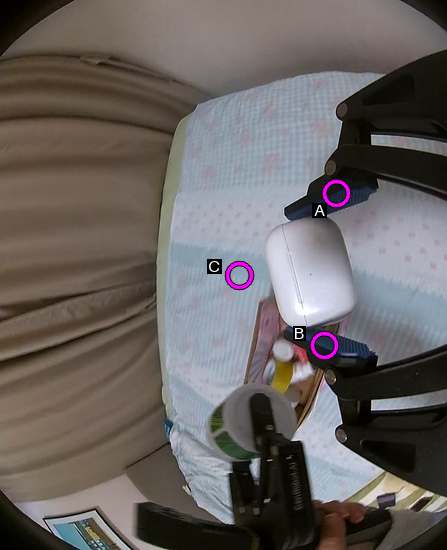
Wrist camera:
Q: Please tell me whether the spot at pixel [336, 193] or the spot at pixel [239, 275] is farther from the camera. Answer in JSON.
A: {"answer": "spot at pixel [239, 275]"}
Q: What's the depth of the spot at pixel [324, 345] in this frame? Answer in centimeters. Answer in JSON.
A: {"answer_cm": 7.7}
